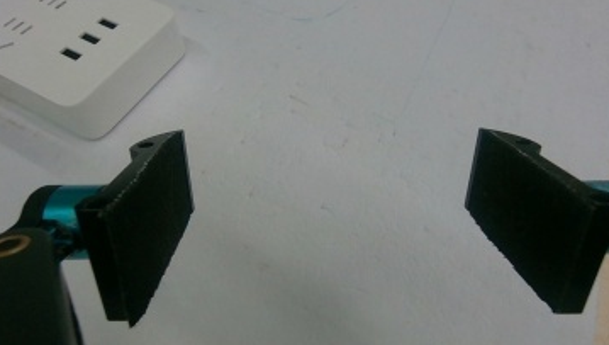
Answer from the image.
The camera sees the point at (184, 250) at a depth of 17.5 cm.
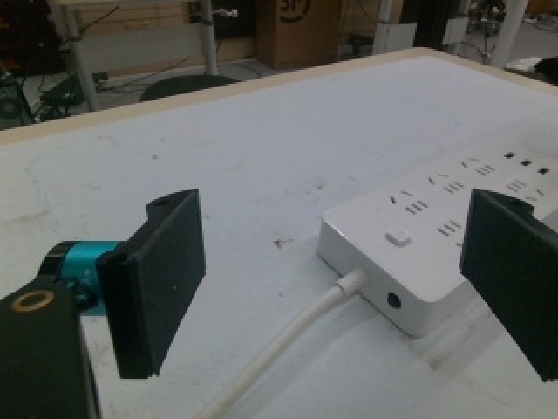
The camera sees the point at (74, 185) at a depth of 30.4 cm.
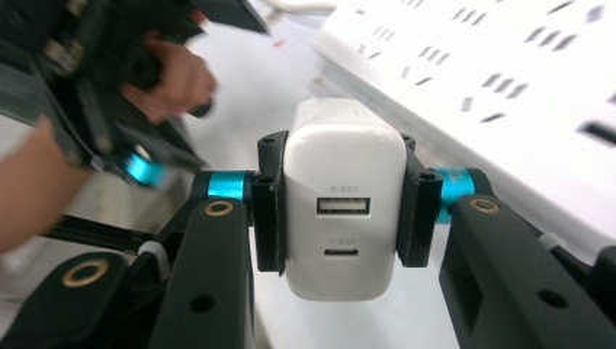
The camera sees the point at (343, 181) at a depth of 8.8 cm.
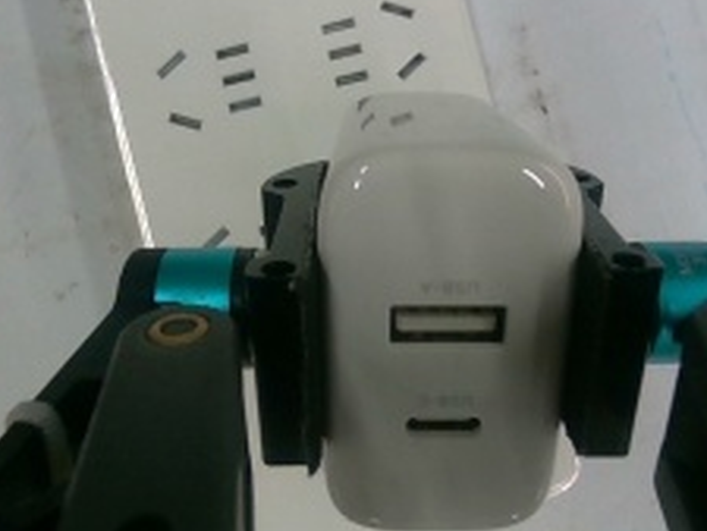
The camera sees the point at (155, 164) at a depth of 15.8 cm.
